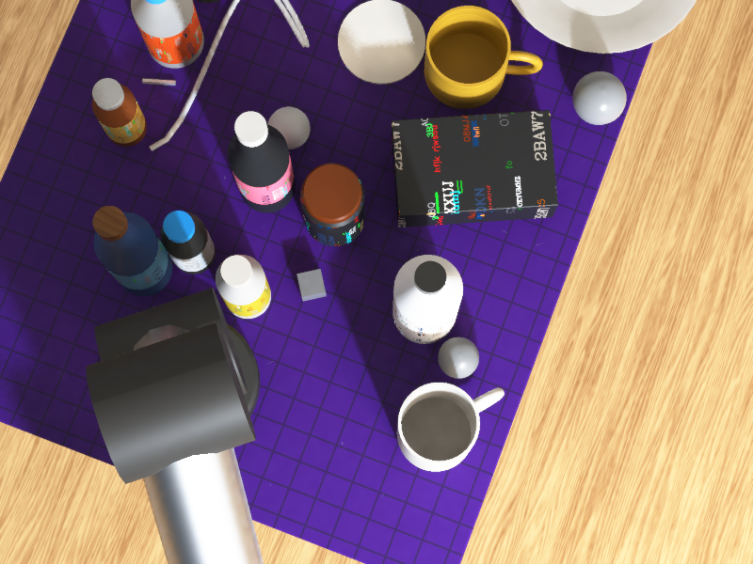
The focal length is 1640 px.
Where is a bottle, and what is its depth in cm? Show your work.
Position in the image: (131, 251)
Opposite edges: (105, 266), (155, 233)
Apparent span = √((155 - 105)² + (266 - 233)²) = 60 px
Real span ≈ 5.8 cm
Distance = focal length · real span / apparent span = 1640 · 5.8 / 60 = 158.5 cm
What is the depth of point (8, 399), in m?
1.716
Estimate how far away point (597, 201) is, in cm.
258.2
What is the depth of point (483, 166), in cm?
169.9
